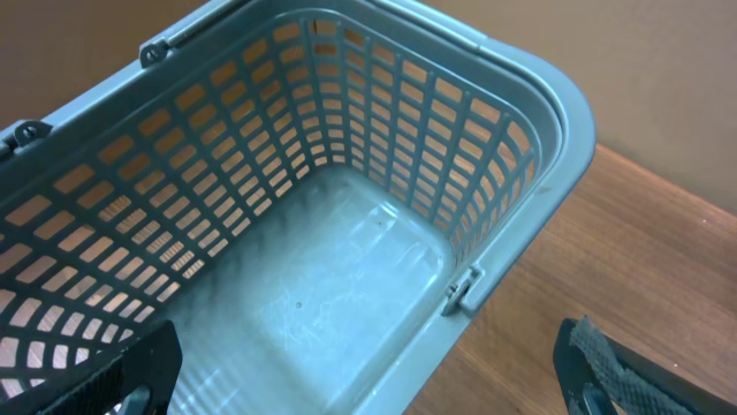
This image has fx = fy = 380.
Question: For alignment with the basket @ (x=290, y=194), is a rightward move of the end effector required?
[1] No [2] Yes
Answer: [1]

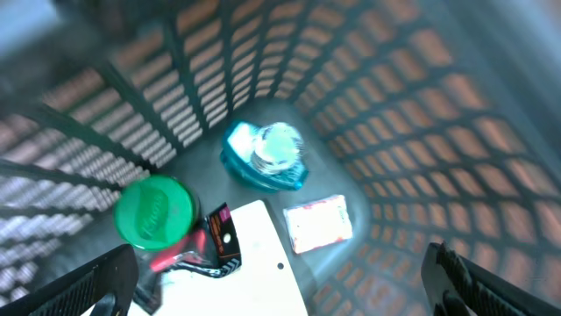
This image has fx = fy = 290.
Question: For alignment with the green lid @ (x=154, y=209), is a rightward move of the end effector required?
[1] No [2] Yes
Answer: [1]

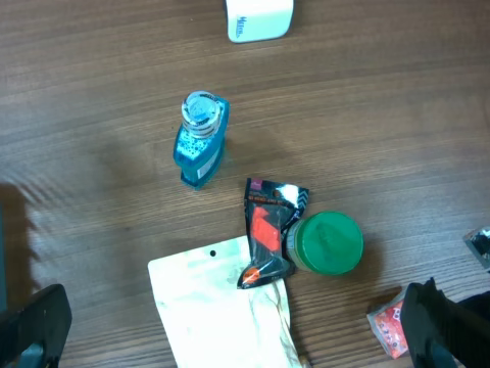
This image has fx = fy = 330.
Question: For alignment with the white pouch @ (x=227, y=322), is a rightward move of the end effector required?
[1] No [2] Yes
Answer: [1]

